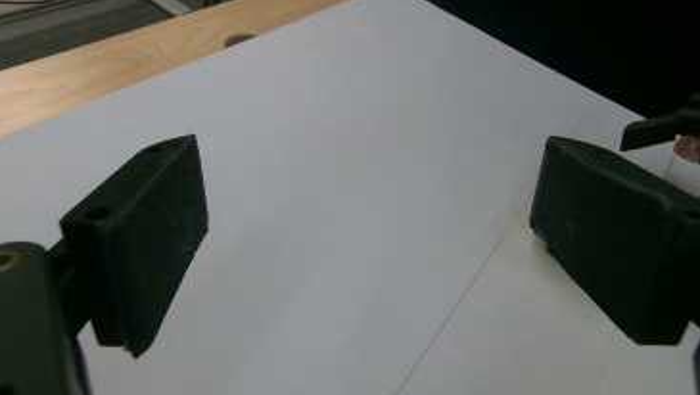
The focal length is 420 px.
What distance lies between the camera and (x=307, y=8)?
1.722 ft

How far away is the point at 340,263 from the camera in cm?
26.7

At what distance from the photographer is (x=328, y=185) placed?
308 millimetres

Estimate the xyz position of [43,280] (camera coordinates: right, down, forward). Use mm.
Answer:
(-45, 12, 60)

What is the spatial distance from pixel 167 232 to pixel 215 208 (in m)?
0.197

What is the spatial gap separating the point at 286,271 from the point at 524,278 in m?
0.165

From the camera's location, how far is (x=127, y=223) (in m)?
0.069

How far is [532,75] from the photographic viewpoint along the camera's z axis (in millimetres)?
491

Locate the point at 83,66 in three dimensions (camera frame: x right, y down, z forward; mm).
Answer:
(-243, -120, 373)

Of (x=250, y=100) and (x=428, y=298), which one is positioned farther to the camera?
(x=250, y=100)

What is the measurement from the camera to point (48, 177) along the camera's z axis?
264 mm

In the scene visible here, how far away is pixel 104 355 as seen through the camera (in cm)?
20.3

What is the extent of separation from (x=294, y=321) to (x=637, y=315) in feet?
0.615

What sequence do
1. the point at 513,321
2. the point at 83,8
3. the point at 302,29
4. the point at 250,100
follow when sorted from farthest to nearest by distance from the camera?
the point at 83,8
the point at 302,29
the point at 250,100
the point at 513,321

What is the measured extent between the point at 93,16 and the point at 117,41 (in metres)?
1.497

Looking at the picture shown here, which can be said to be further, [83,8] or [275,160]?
[83,8]

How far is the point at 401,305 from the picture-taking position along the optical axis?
257 mm

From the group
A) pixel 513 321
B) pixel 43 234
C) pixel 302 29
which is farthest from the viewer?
pixel 302 29

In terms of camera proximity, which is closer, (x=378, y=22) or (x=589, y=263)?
(x=589, y=263)

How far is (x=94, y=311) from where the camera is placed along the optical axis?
72mm

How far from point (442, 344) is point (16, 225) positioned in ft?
0.852

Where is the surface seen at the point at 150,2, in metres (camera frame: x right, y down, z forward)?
(-0.833, -0.814, 1.712)

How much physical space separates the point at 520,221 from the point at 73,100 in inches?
14.94
